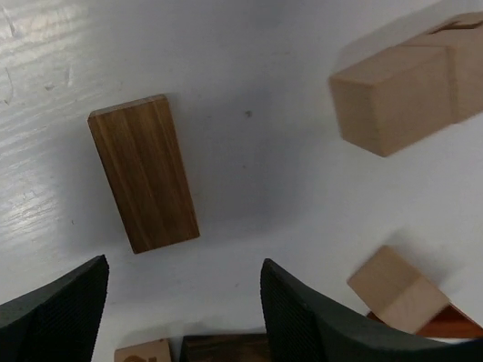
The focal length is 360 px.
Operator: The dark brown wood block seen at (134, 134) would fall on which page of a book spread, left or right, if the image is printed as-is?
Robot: left
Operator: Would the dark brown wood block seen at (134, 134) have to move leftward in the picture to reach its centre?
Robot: no
